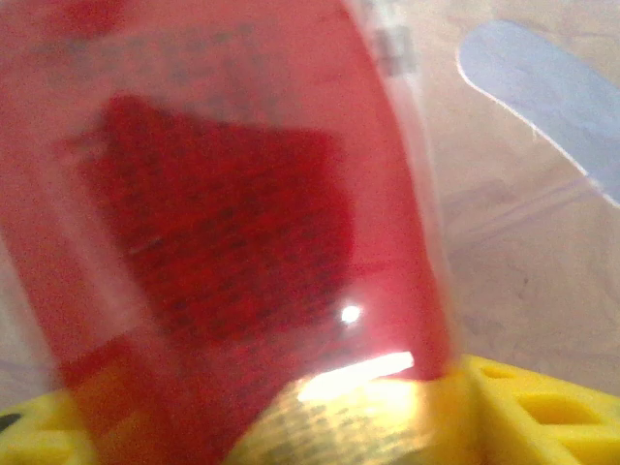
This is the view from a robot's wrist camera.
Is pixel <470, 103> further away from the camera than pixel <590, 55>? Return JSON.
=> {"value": true}
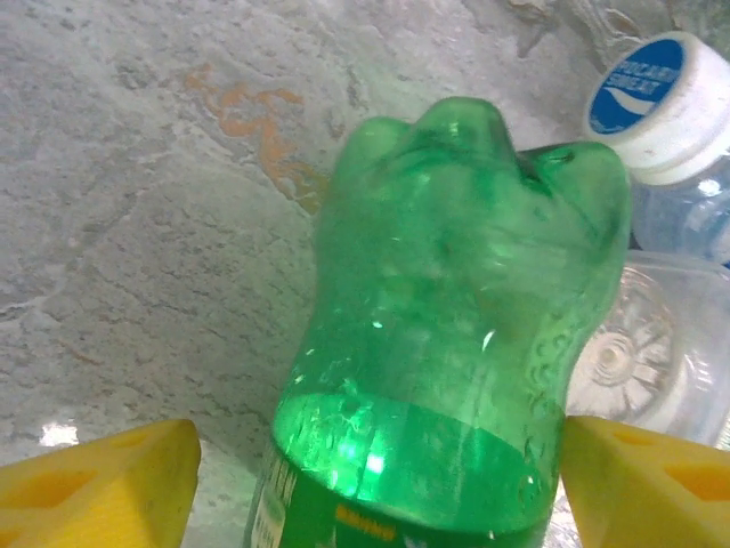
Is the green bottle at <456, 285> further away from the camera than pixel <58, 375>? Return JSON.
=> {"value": false}
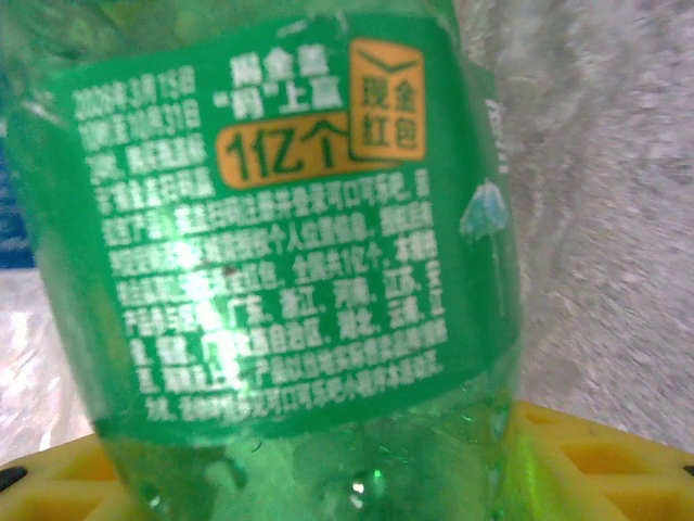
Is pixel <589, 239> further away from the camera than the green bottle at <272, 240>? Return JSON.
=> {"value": true}
